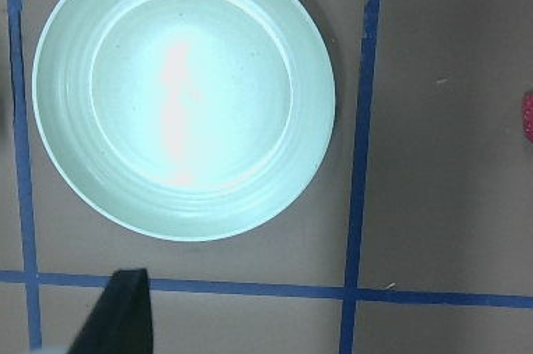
required lateral move for the pale mint-green plate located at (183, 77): left
TCP vertical move in camera frame for the pale mint-green plate: up
